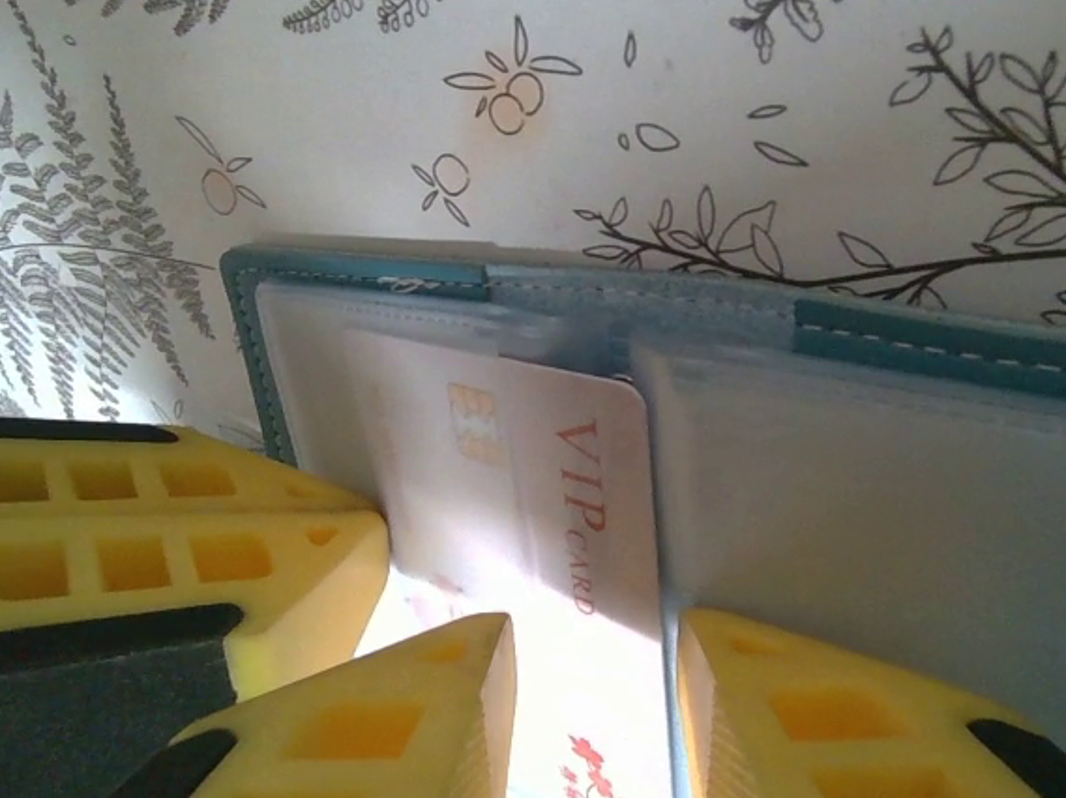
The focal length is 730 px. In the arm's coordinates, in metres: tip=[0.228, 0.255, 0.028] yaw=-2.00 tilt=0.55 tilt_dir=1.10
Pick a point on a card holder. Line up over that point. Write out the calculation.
Card holder: pixel (939, 495)
Where the gripper would land: (618, 616)
Offset right in the image ≈ 0.035 m
Offset up in the image ≈ 0.028 m
Image right, in the arm's axes = (cos(yaw), sin(yaw)) = (cos(-2.00), sin(-2.00)) = (-0.416, -0.909)
Image up, in the arm's axes = (-sin(yaw), cos(yaw)) = (0.909, -0.416)
Move = offset right × image right + offset up × image up = 0.035 × (-0.416, -0.909) + 0.028 × (0.909, -0.416) = (0.011, -0.043) m
Target = tip + move = (0.228, 0.255) + (0.011, -0.043) = (0.239, 0.212) m
Distance to move = √(0.011² + (-0.043)²) = 0.044 m
Already lined up (within 0.02 m)? 0.044 ≥ 0.02, so no
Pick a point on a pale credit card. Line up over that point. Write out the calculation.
Pale credit card: pixel (510, 463)
Where the gripper would land: (618, 616)
Offset right in the image ≈ -0.017 m
Offset up in the image ≈ 0.018 m
Image right, in the arm's axes = (cos(yaw), sin(yaw)) = (cos(-2.00), sin(-2.00)) = (-0.416, -0.909)
Image up, in the arm's axes = (-sin(yaw), cos(yaw)) = (0.909, -0.416)
Move = offset right × image right + offset up × image up = -0.017 × (-0.416, -0.909) + 0.018 × (0.909, -0.416) = (0.023, 0.008) m
Target = tip + move = (0.228, 0.255) + (0.023, 0.008) = (0.251, 0.263) m
Distance to move = √(0.023² + 0.008²) = 0.024 m
Already lined up (within 0.02 m)? 0.024 ≥ 0.02, so no
